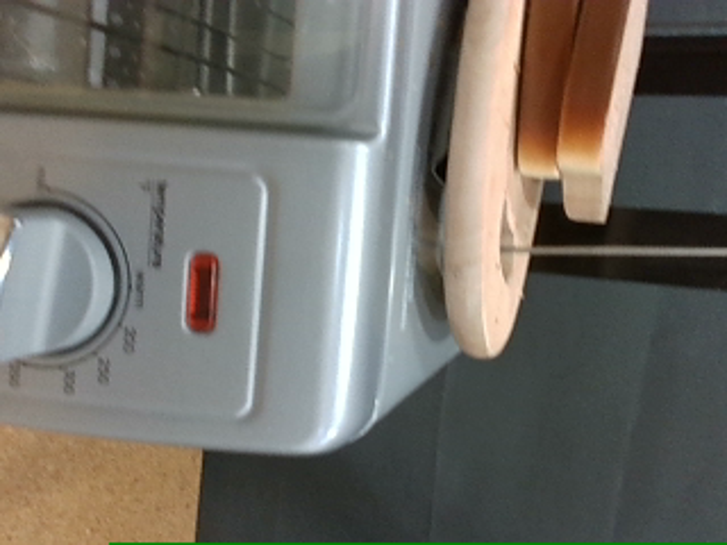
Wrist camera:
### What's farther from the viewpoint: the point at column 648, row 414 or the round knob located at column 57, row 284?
the point at column 648, row 414

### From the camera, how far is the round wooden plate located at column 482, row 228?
174 millimetres

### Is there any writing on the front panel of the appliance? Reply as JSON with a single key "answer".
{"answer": "yes"}

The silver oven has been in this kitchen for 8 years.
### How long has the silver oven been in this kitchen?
The silver oven has been in this kitchen for 8 years.

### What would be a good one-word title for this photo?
Breakfast

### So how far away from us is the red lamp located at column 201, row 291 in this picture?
163 millimetres

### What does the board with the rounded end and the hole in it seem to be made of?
Pale wood

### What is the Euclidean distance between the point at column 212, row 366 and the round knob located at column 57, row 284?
39 millimetres

